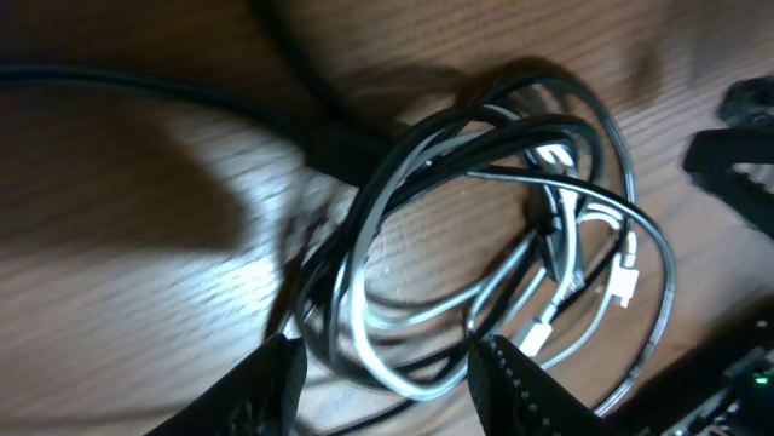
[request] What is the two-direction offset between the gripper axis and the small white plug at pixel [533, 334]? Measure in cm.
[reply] 6.7 to the right and 5.5 down
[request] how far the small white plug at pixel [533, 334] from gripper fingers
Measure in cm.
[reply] 11.0
